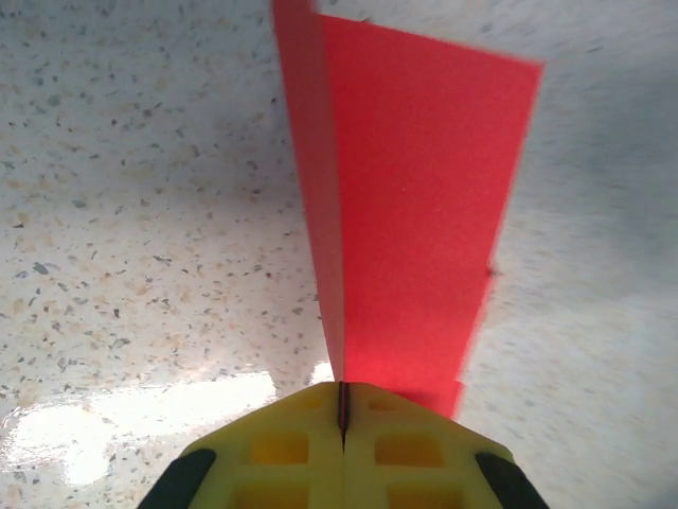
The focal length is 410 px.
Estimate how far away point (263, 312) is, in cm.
17.7
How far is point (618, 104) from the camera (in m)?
0.234
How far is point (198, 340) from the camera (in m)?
0.169
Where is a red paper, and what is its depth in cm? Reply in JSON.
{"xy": [422, 117], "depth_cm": 19.2}
